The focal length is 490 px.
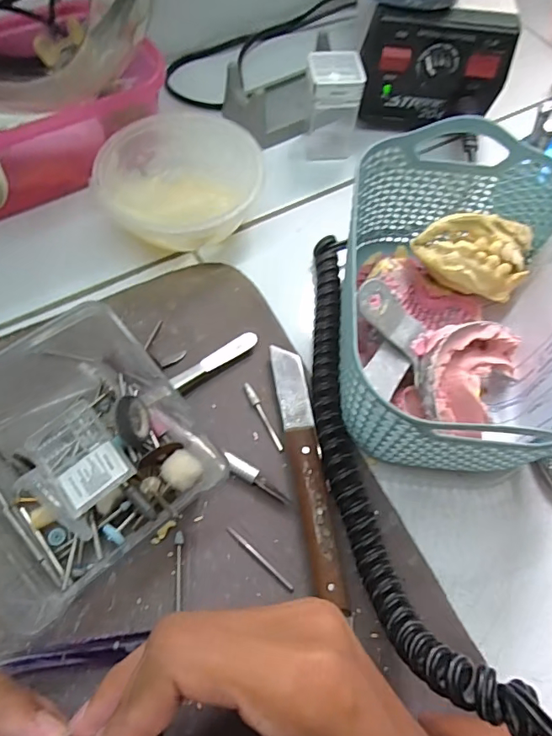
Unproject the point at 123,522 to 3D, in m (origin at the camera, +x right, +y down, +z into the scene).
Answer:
(-0.073, 0.074, 0.232)

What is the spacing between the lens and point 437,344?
0.808 ft

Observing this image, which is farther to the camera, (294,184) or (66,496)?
(294,184)

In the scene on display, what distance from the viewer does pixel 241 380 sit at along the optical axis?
0.922ft

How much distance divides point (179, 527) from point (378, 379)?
0.124 m

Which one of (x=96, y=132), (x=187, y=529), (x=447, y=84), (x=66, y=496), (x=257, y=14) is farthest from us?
(x=257, y=14)

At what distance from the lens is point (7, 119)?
11.74 inches

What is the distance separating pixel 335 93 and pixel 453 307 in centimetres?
16.3

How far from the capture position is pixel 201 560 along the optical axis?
236 millimetres

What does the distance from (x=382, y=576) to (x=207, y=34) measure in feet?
1.580

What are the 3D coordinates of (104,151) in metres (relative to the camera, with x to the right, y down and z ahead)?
(-0.107, -0.136, 0.305)

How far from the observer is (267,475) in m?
0.256

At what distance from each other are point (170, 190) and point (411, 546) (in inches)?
9.64

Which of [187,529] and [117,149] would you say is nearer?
[187,529]

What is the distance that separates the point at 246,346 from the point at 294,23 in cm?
33.4

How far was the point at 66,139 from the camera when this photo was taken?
305mm

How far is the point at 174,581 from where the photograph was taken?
231 mm

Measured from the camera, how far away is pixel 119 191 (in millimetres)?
291

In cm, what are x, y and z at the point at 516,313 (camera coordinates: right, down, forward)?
(14.2, -3.2, 28.7)

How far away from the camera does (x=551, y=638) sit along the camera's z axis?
23.2 cm

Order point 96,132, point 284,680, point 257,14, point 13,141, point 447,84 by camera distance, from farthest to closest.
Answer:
point 257,14
point 447,84
point 96,132
point 13,141
point 284,680

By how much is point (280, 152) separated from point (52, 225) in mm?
173
